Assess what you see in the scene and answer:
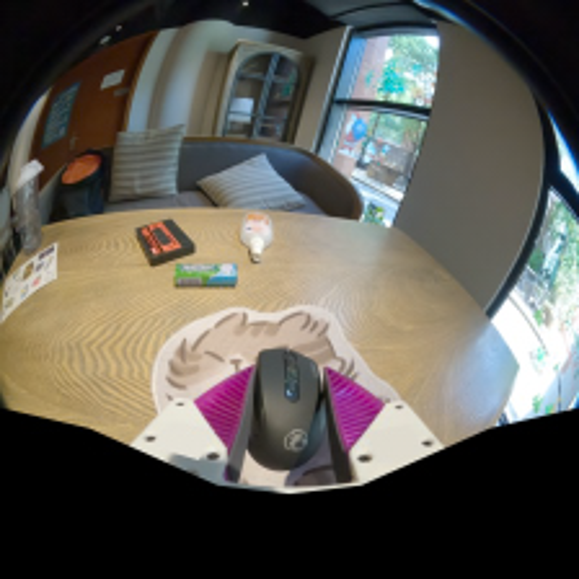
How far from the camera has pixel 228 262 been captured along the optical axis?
34.4 cm

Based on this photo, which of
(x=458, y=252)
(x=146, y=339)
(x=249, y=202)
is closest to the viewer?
(x=146, y=339)

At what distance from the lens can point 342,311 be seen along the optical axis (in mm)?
314

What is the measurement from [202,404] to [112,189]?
135.8cm

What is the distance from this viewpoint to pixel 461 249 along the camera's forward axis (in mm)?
737

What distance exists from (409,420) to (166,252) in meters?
0.349

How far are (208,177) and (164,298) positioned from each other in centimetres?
113.0

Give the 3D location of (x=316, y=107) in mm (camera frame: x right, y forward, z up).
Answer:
(237, 1511, 1614)

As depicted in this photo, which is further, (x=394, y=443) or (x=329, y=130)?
(x=329, y=130)

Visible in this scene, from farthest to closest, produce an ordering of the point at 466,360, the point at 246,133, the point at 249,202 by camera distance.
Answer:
the point at 246,133 → the point at 249,202 → the point at 466,360

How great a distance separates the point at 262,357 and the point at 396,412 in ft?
0.324

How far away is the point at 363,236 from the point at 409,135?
41.65 inches

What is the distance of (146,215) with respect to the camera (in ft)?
1.342

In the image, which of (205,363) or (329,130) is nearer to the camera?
(205,363)

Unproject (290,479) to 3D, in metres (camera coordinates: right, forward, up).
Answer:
(0.001, 0.135, -0.158)

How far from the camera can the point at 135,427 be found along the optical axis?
132mm

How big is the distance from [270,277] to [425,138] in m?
1.083

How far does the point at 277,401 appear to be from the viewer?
13.0cm

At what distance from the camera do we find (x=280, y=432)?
4.78 inches

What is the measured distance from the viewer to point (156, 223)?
0.362m

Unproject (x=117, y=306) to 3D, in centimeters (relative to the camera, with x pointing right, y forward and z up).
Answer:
(-21.9, 22.4, -2.2)

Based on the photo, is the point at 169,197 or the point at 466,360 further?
the point at 169,197

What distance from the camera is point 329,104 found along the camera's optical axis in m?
1.406
